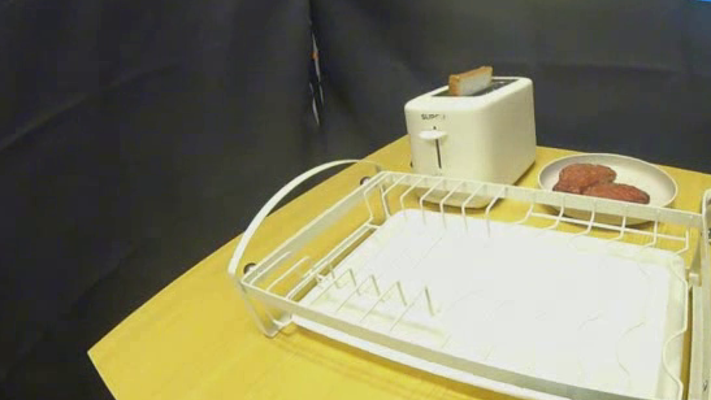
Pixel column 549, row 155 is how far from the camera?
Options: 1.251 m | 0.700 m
0.700 m
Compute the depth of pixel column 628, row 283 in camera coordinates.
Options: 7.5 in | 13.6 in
13.6 in
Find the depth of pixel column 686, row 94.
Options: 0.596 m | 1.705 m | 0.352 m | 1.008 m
0.596 m
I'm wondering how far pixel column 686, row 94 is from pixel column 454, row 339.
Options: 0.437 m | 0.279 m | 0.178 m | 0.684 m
0.684 m
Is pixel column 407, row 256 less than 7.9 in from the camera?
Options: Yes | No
No
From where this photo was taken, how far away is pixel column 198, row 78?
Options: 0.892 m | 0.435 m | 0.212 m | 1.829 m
0.892 m
